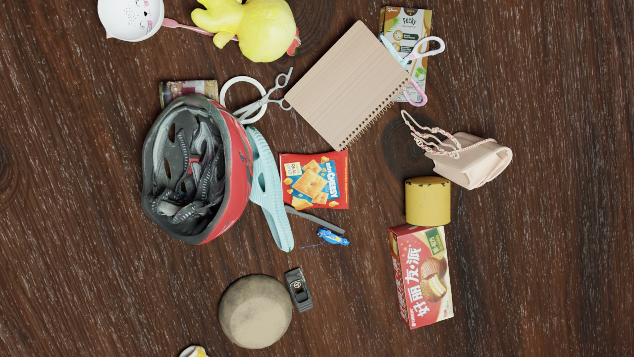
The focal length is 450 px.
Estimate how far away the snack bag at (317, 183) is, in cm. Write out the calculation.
Opposite edges: (280, 177), (348, 177)
True size across the view ≈ 14.5 cm
Size in the image = 348 − 280 = 68 px
Depth = focal length × true size ÷ size in the image = 450 × 14.5 ÷ 68 = 96.0 cm
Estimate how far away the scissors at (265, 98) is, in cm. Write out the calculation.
Opposite edges: (235, 116), (293, 67)
True size across the view ≈ 14.8 cm
Size in the image = √((293 − 235)² + (116 − 67)²) = 76 px
Depth = focal length × true size ÷ size in the image = 450 × 14.8 ÷ 76 = 87.6 cm
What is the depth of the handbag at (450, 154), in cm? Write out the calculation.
Opposite edges: (401, 117), (512, 153)
True size across the view ≈ 23.7 cm
Size in the image = √((512 − 401)² + (153 − 117)²) = 117 px
Depth = focal length × true size ÷ size in the image = 450 × 23.7 ÷ 117 = 91.2 cm
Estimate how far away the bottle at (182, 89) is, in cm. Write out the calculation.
Opposite edges: (159, 95), (218, 89)
True size across the view ≈ 11.2 cm
Size in the image = √((218 − 159)² + (95 − 89)²) = 59 px
Depth = focal length × true size ÷ size in the image = 450 × 11.2 ÷ 59 = 85.4 cm
